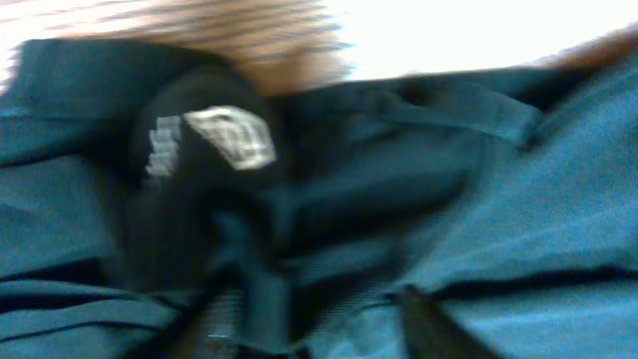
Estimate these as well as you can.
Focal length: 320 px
Checking the spot at pixel (417,301) against the spot at pixel (450,144), the one with less depth is the spot at pixel (417,301).
The scene depth at the spot at pixel (474,100) is 13.5 cm.
Comparing the spot at pixel (532,225) with the spot at pixel (151,92), the nearer to the camera is the spot at pixel (151,92).
Along the optical axis, the spot at pixel (390,210) is offset behind the spot at pixel (202,126) by 3.3 cm.
The straight-line distance between the spot at pixel (532,225) and the spot at pixel (474,100) is 7.4 cm.
Between the spot at pixel (202,126) and the spot at pixel (390,210), the distance is 9.3 cm.
The direct distance between the spot at pixel (151,92) and the spot at pixel (417,301) works out to 12.6 cm.
